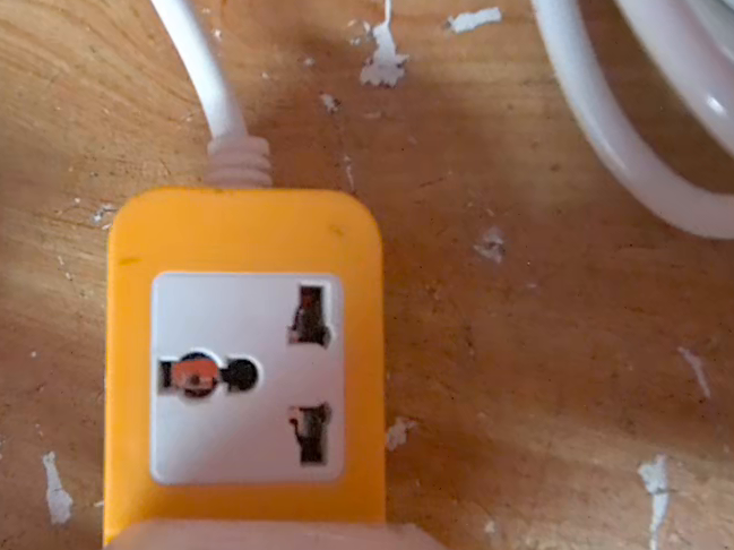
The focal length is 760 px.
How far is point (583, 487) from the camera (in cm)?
15.1
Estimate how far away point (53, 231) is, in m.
0.211
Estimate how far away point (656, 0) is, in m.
0.115
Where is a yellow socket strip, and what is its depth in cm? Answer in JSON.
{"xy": [244, 234], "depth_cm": 12.7}
